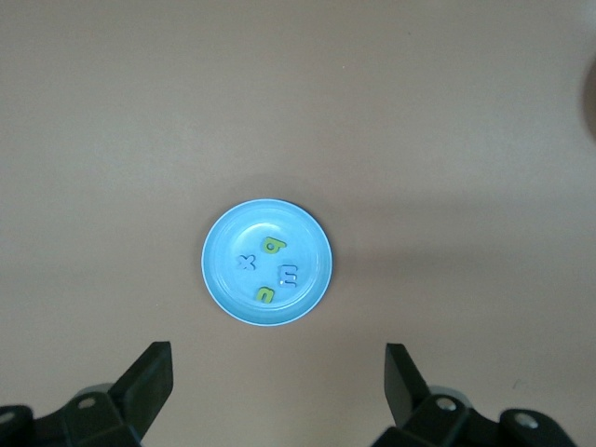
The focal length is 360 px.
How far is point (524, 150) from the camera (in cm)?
56.6
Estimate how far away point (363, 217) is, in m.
0.574
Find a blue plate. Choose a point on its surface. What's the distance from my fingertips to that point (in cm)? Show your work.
Where the fingertips would meet: at (278, 363), depth ≈ 16.4 cm
Blue plate: at (267, 263), depth ≈ 57.4 cm
Ahead = object depth - fingertip depth = 57.4 - 16.4 = 41.0 cm
Right of the fingertips ≈ -4.2 cm
Down from the fingertips ≈ -0.6 cm
Distance = √(ahead² + right² + down²) = √(41.0² + (-4.2)² + (-0.6)²) = 41.2 cm
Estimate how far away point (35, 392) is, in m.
0.600
